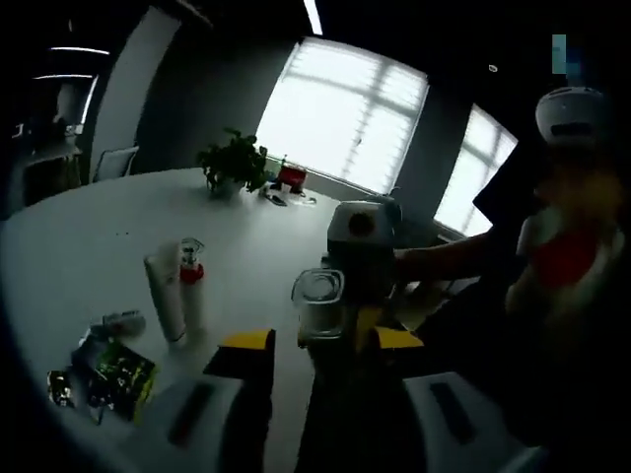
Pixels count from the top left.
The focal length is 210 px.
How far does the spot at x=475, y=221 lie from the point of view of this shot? 7.7 feet
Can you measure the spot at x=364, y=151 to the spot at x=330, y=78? 3.5 feet
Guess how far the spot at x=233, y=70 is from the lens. 6.5 feet
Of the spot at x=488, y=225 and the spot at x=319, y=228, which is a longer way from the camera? The spot at x=488, y=225
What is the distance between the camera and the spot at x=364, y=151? 7.6 feet
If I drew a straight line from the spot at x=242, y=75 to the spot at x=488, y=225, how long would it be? 13.3 feet
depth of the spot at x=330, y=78 6.7 feet
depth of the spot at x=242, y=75 6.6 feet
